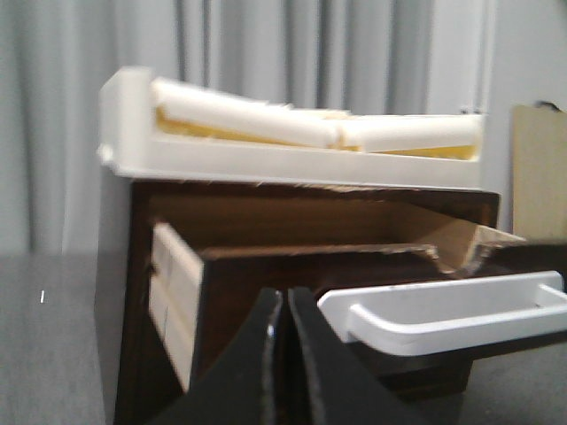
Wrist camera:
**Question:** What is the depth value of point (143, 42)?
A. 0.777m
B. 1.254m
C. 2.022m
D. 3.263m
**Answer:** A. 0.777m

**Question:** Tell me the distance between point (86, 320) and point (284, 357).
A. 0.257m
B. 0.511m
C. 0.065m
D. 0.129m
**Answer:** B. 0.511m

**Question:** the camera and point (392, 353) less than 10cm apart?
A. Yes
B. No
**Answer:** B. No

